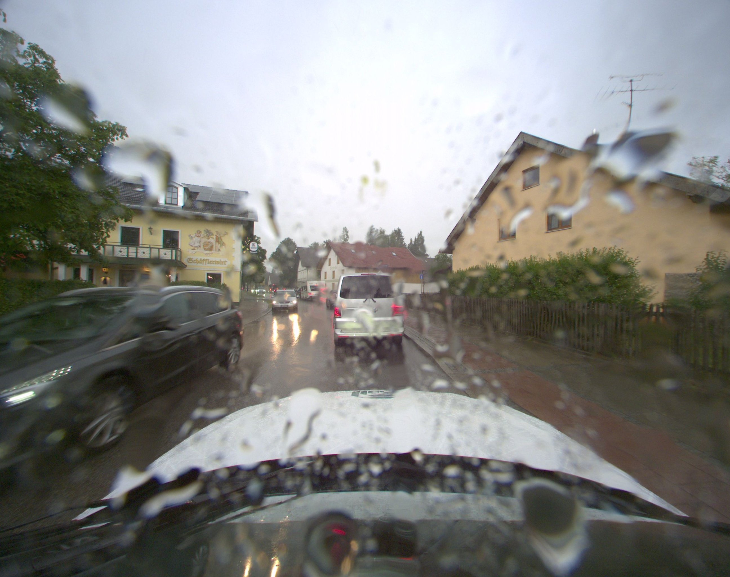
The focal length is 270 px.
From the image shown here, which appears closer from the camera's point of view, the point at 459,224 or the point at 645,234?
the point at 645,234

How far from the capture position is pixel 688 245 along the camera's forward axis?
821 cm

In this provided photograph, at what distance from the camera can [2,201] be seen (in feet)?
20.2

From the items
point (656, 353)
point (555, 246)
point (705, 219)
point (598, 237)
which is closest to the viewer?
point (656, 353)

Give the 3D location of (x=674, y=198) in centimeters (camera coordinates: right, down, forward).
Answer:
(944, -271, 847)

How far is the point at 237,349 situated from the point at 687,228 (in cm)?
1299

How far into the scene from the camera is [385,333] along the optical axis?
21.9 ft

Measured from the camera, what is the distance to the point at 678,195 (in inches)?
330

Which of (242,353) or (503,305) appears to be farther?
(503,305)

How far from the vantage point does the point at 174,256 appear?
60.9ft

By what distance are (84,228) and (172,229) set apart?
1317cm

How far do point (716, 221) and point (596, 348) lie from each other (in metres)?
6.98

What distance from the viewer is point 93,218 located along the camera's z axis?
27.6 feet

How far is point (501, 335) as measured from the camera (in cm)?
793

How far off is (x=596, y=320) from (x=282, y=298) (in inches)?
702

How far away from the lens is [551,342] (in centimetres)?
649

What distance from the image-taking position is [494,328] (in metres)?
8.85

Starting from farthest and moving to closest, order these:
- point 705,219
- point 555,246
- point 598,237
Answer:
point 555,246 > point 598,237 > point 705,219

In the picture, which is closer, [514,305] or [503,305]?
[514,305]

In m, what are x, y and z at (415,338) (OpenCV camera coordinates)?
(1.10, 1.24, 6.67)

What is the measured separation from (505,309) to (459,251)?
30.8ft

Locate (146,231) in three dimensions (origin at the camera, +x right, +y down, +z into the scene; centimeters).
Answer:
(-1557, -380, 1898)

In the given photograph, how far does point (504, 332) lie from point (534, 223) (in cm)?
705
